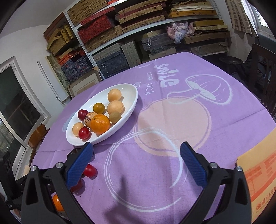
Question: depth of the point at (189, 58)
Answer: Roughly 41.5cm from the viewpoint.

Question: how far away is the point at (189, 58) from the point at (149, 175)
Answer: Roughly 51.3cm in a straight line.

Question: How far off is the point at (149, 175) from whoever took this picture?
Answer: It's about 14.0cm away.

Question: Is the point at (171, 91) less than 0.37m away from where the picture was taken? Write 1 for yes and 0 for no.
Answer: 1

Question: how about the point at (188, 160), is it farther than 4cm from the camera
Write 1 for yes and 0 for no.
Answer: 1

